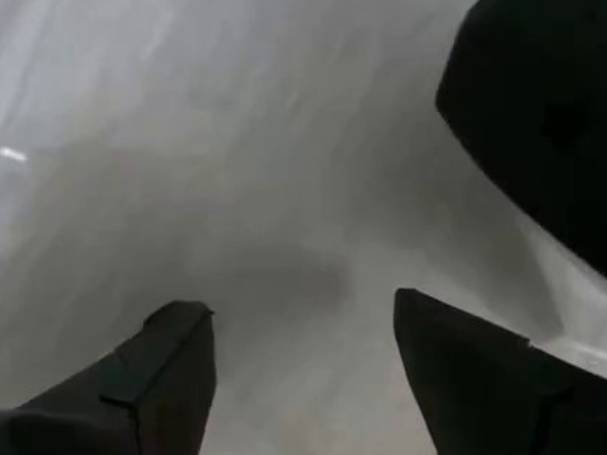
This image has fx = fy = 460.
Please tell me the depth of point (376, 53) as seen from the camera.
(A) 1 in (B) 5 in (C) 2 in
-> (B) 5 in
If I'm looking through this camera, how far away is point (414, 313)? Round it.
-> 4 in
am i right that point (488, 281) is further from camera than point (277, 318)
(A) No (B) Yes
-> (B) Yes
